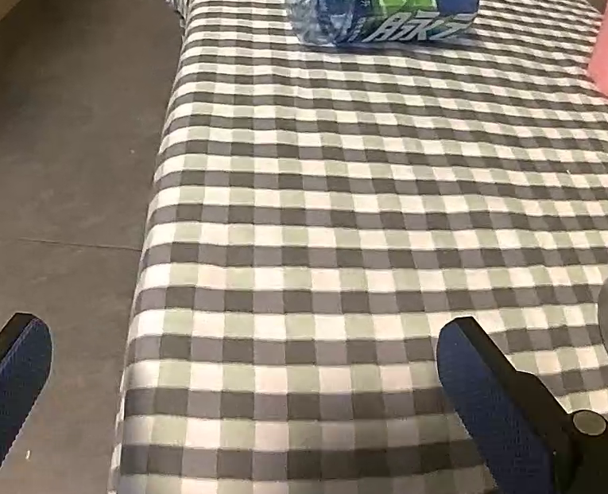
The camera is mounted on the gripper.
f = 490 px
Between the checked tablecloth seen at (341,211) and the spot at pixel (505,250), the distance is 7cm.
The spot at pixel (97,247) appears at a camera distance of 77cm.
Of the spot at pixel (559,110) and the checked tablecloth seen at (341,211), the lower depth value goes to the checked tablecloth seen at (341,211).
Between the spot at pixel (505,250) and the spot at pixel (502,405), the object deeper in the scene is the spot at pixel (505,250).
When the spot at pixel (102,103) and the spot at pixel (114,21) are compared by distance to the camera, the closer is the spot at pixel (102,103).
